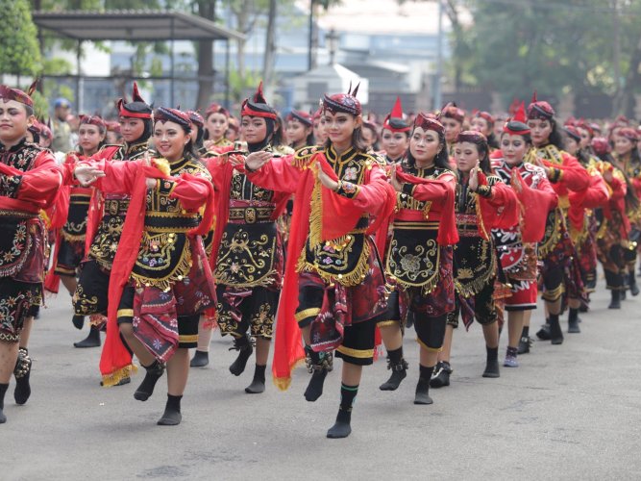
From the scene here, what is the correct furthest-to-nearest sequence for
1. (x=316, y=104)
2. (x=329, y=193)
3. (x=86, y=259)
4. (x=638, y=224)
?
(x=316, y=104) → (x=638, y=224) → (x=86, y=259) → (x=329, y=193)

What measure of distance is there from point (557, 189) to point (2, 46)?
28.9ft

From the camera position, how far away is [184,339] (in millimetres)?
7376

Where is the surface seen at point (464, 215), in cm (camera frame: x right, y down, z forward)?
(100, -17, 887)

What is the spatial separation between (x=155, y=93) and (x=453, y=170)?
30567 millimetres

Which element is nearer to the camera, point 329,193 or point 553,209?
point 329,193

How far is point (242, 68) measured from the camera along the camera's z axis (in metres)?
40.7

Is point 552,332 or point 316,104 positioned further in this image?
point 316,104

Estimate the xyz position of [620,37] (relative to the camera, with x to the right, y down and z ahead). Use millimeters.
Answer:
(10349, -7016, 43903)

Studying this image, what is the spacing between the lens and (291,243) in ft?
24.1

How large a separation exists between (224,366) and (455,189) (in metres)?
2.52

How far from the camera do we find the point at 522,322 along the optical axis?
980 centimetres

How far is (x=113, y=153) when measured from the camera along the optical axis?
8.88m

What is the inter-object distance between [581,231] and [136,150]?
479cm

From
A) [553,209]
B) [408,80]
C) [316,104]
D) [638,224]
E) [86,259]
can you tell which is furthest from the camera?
[408,80]

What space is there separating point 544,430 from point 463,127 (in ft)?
17.3

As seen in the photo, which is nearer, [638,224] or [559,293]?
[559,293]

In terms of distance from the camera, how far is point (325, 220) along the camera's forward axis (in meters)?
7.16

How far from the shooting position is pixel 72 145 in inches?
672

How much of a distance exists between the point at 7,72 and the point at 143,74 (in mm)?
10260

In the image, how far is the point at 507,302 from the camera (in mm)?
9679

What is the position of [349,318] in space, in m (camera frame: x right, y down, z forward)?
(0.16, 0.45, 7.24)

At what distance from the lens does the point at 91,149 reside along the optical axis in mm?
10442
